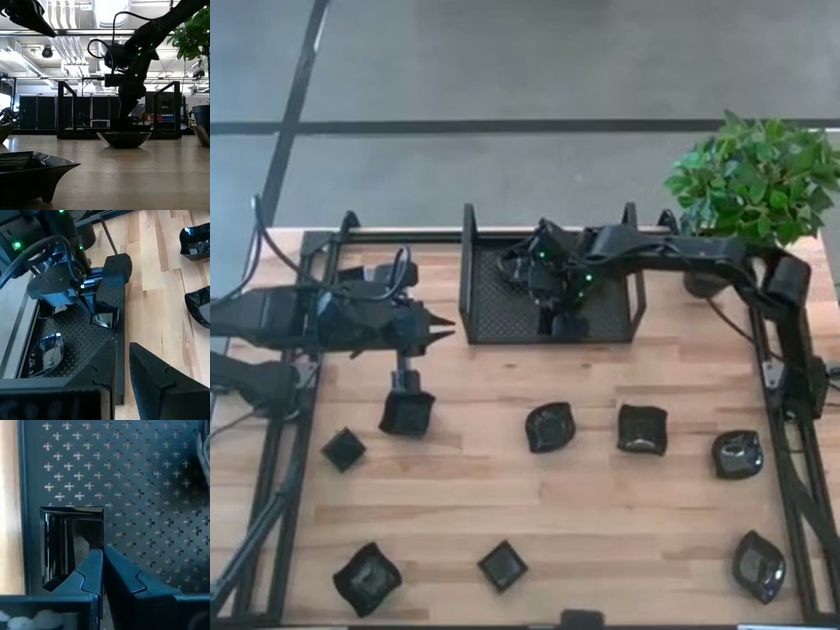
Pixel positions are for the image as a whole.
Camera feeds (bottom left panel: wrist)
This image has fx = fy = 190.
Camera-wise, the spot at pixel (150, 530) or the spot at pixel (122, 578), which is closer?
spot at pixel (122, 578)
If you measured straight from the spot at pixel (21, 586) to the small square plate seen at (69, 546) with a ruler, what would you get? [millimeters] Leave out the unit.
51
Find the distance between the small square plate seen at (69, 546) and the camera. [millimeters] Leave out the unit.
145
Is distance camera to the spot at pixel (167, 469) smaller than 300 millimeters?
yes
Estimate the distance between the camera and the spot at pixel (21, 586). [millimeters] Leave out the unit.
147
How far does the camera sit from the spot at pixel (124, 465)? [millimeters] Leave out the unit.
155
Distance of the spot at pixel (150, 530) relative to the spot at pixel (151, 431)? [millimeters] Leave out the unit.
81
